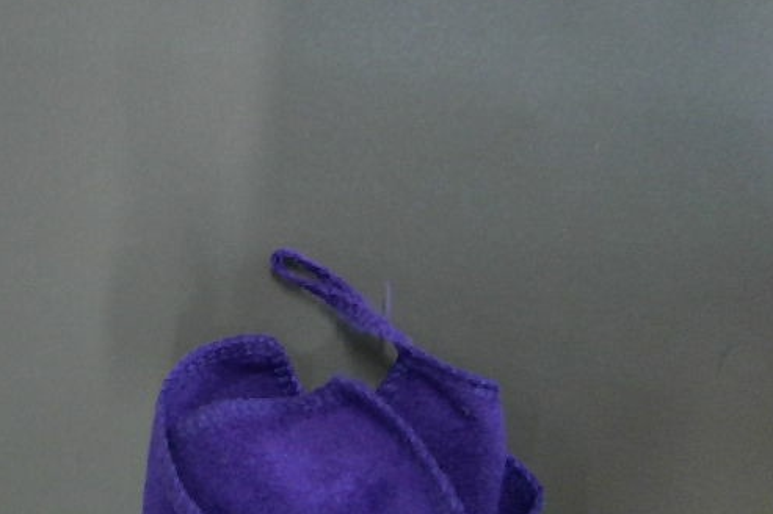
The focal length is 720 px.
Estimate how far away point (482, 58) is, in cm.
21.3
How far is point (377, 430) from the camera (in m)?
0.180
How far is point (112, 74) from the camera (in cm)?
22.8
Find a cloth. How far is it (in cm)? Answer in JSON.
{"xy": [341, 505], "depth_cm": 16.8}
